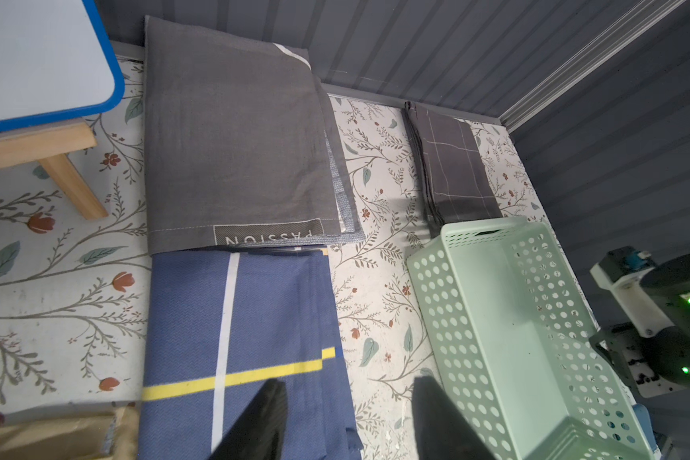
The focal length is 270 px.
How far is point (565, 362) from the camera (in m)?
0.430
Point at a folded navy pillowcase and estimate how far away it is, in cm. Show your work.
Pixel: (254, 310)
Opposite edges: (144, 363), (345, 363)
Span in the image = 345 - 144 = 201 px
True span ~ 17.3 cm
Depth = focal length * true span / span in the image = 270 * 17.3 / 201 = 23.2 cm
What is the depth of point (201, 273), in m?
0.239
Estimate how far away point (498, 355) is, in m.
0.399
